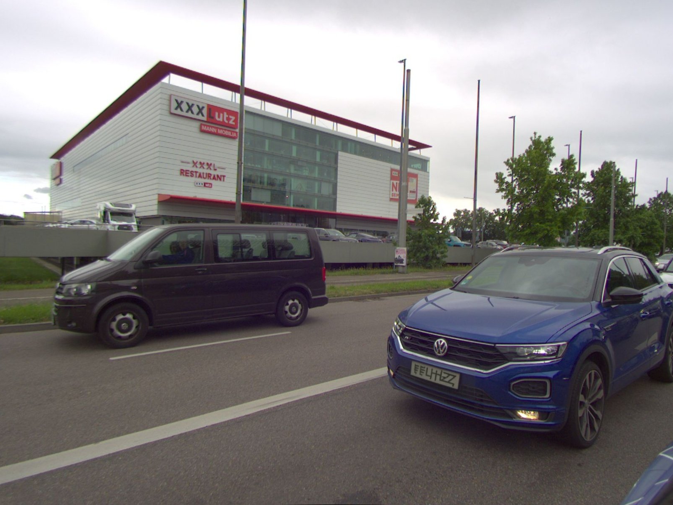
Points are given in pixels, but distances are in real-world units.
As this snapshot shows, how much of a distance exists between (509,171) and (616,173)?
47.3ft

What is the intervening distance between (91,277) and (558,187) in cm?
3440

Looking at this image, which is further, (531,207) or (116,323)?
(531,207)

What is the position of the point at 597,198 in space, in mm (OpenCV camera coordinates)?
(27570, -5528, 43975)

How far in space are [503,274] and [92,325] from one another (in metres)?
5.81

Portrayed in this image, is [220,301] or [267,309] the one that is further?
[267,309]

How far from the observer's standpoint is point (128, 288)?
21.1ft

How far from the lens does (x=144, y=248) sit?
21.7ft

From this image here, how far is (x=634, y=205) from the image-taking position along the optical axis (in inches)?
1761

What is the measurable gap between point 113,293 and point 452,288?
4926mm

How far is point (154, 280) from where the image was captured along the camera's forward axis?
661cm

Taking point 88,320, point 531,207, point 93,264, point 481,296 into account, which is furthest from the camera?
point 531,207

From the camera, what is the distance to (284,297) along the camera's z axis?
806 centimetres

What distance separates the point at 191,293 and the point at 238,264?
3.11 ft

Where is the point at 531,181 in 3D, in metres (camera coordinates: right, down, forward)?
(15.47, -5.41, 33.11)

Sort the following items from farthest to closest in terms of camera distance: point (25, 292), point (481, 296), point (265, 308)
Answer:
point (25, 292) → point (265, 308) → point (481, 296)

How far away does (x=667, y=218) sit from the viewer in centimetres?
6074

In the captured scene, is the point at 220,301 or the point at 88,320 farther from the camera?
the point at 220,301

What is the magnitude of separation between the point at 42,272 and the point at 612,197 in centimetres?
5198

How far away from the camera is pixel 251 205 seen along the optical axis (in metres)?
74.6

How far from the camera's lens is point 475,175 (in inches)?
1005

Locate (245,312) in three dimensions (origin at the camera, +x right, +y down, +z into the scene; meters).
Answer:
(-1.64, 1.04, 7.56)

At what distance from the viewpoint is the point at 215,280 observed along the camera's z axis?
7.18 metres
